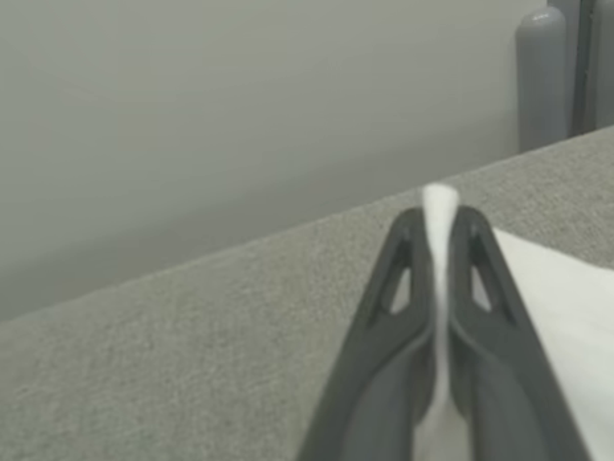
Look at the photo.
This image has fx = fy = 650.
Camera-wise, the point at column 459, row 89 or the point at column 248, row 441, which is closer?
the point at column 248, row 441

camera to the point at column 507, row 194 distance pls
7.6 inches

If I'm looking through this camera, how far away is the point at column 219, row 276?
8.1 inches

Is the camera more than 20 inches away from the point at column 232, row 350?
no

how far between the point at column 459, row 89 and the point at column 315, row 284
12.0 inches

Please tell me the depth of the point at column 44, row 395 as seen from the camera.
7.7 inches

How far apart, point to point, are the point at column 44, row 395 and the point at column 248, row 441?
2.5 inches

